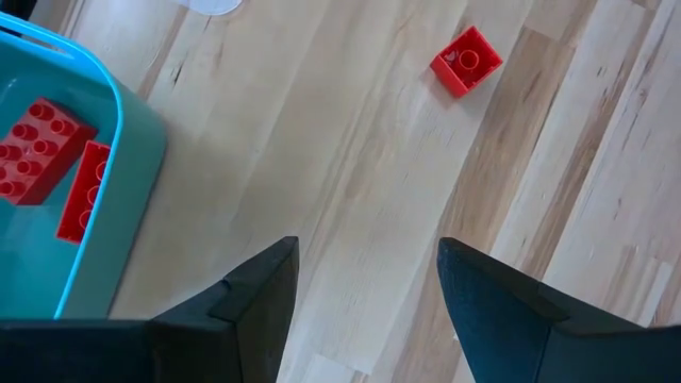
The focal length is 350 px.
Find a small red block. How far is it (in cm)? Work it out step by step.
Pixel: (83, 192)
Edges: (67, 241), (99, 144)
Apparent size = sqrt((99 - 67)**2 + (241 - 144)**2) = 102 px
Actual size ~ 6.4 cm
Distance = focal length * actual size / apparent size = 350 * 6.4 / 102 = 22.0 cm
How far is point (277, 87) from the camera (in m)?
0.24
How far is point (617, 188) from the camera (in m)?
0.25
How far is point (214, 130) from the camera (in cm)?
23.9
